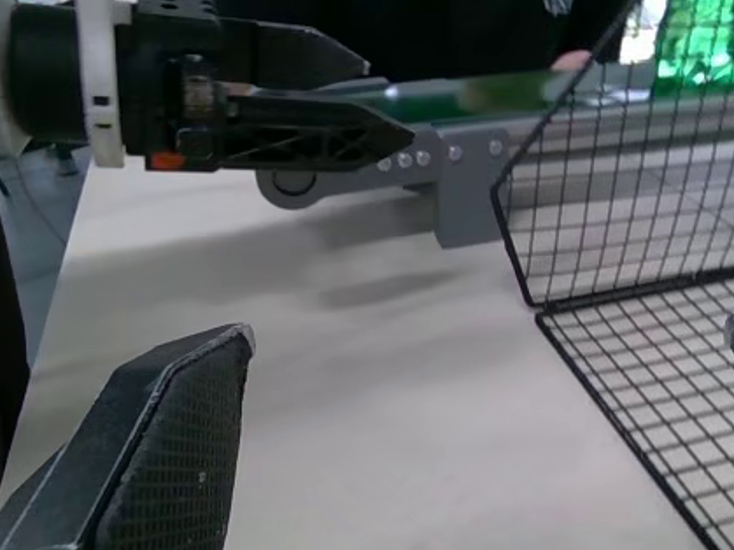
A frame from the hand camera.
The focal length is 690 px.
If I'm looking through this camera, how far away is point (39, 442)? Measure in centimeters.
about 27.8 cm
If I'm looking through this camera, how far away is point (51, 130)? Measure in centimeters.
about 25.1 cm
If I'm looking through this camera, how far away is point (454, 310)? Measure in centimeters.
about 34.1 cm
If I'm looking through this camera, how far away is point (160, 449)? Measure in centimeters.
about 7.0 cm
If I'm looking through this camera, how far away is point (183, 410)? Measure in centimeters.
about 7.6 cm
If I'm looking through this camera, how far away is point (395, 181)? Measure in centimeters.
about 36.3 cm
